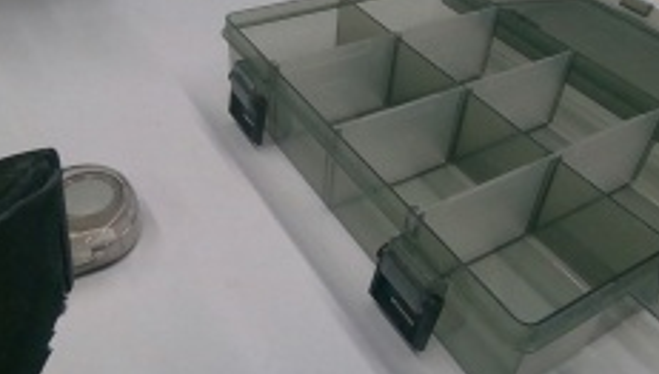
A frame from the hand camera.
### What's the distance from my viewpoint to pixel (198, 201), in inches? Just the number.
10.0

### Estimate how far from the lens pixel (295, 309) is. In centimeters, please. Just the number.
21.8

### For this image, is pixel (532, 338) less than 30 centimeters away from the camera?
yes

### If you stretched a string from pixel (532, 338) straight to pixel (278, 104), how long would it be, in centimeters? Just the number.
13.6

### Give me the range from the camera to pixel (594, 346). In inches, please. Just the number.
8.5

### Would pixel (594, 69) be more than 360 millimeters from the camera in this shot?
no

